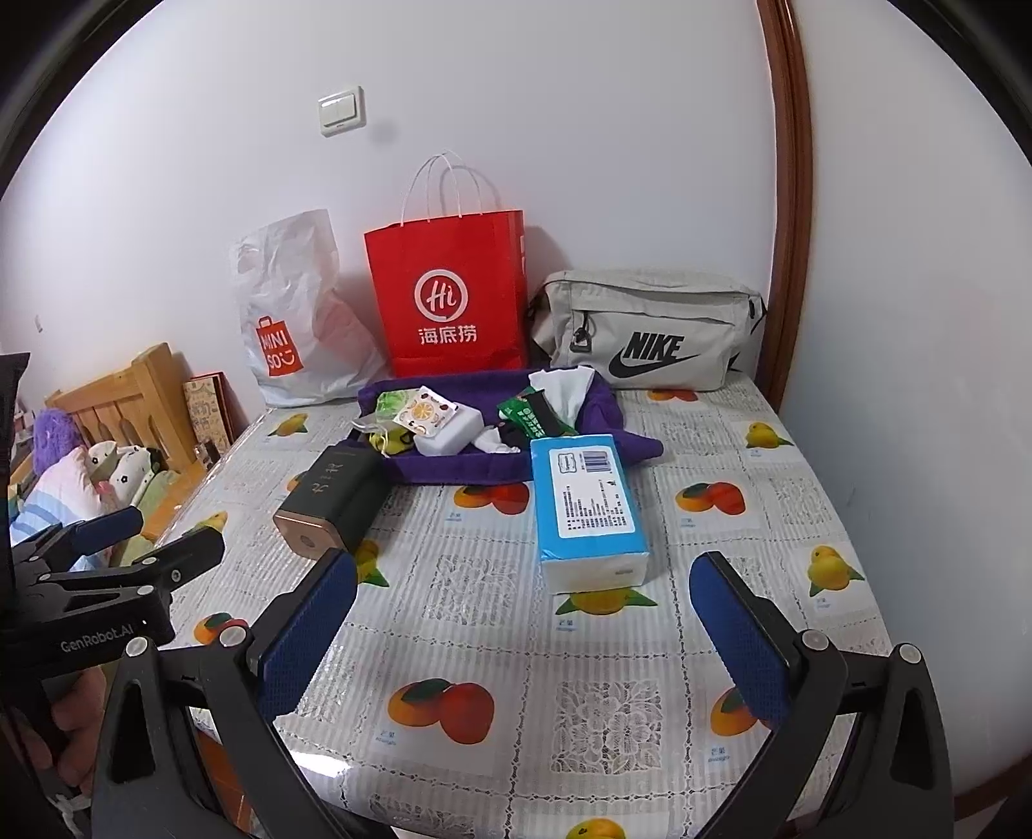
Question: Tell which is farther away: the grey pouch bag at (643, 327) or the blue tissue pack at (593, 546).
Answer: the grey pouch bag

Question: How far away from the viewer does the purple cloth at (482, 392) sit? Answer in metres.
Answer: 0.613 m

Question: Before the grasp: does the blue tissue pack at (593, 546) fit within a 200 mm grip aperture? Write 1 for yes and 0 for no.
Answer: 1

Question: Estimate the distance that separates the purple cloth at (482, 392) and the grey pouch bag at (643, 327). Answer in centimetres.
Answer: 26.6 cm

